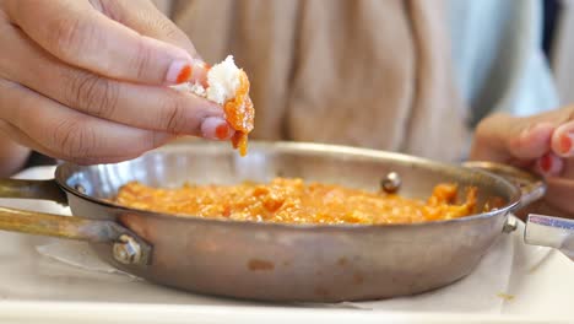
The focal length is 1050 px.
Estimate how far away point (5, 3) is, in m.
0.365
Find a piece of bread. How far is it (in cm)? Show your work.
Pixel: (228, 97)
Edges: (214, 65), (245, 154)
Span in the image = sqrt((245 - 214)^2 + (154 - 65)^2) = 94 px
True span: about 3.3 cm
Distance from the camera = focal length * true span / span in the image = 1050 * 3.3 / 94 = 36.9 cm
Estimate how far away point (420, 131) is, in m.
0.632
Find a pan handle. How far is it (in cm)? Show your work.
Pixel: (516, 178)
Edges: (464, 162), (543, 194)
Span in the image = sqrt((543 - 464)^2 + (194 - 162)^2) = 85 px
True span: about 3.9 cm
Distance from the camera = focal length * true span / span in the image = 1050 * 3.9 / 85 = 48.2 cm
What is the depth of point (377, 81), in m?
0.618
